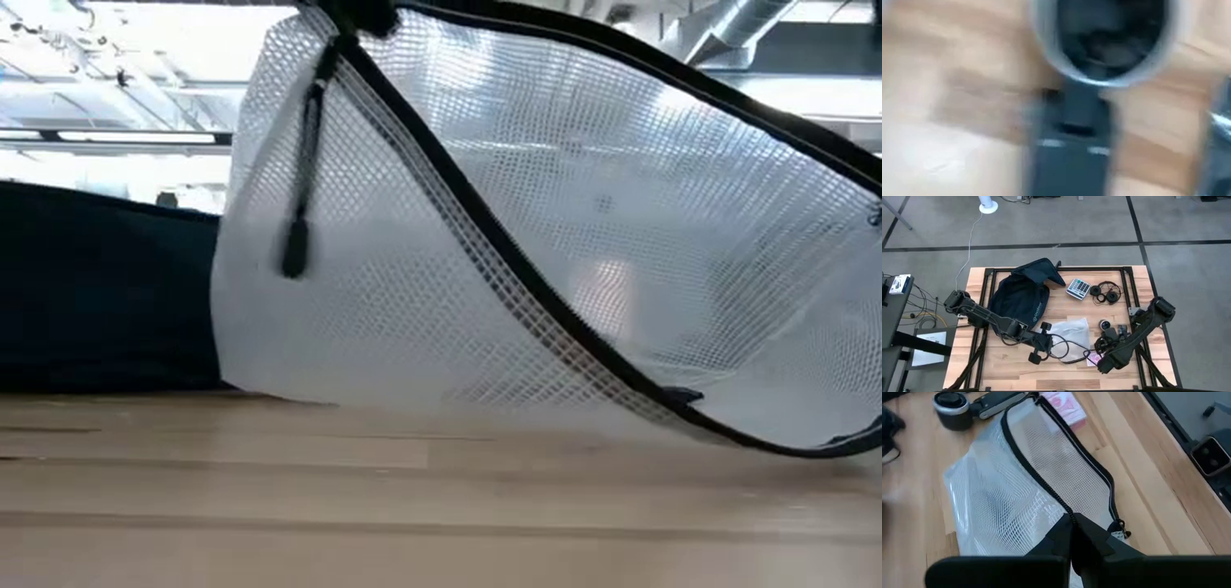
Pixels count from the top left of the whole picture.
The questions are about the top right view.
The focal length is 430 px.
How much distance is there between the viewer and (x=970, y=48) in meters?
0.218

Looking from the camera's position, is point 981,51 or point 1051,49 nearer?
point 1051,49

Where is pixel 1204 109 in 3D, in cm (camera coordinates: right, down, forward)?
(8.2, 0.7, 23.9)

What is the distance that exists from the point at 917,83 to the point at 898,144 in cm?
3.0

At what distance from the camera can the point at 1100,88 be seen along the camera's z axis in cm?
20.4

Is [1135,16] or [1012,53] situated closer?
[1135,16]

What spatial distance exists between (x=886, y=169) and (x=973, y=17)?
0.277ft

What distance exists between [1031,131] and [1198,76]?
0.324 ft

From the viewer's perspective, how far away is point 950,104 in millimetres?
210

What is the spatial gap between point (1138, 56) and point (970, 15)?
90 millimetres

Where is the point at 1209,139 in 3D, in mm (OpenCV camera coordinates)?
(84, 23, 235)

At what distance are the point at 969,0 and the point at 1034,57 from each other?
0.042m

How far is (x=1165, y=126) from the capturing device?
0.761ft

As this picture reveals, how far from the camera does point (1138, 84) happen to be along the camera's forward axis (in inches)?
9.20

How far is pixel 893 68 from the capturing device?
20.8 centimetres

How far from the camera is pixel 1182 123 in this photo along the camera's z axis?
0.234 metres

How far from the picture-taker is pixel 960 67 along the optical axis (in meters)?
0.215

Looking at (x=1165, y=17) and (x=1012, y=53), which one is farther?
(x=1012, y=53)

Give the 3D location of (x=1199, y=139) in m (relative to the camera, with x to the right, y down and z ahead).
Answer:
(0.078, 0.023, 0.234)

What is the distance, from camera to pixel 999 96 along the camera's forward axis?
21.6 centimetres

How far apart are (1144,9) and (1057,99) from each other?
5.5 centimetres
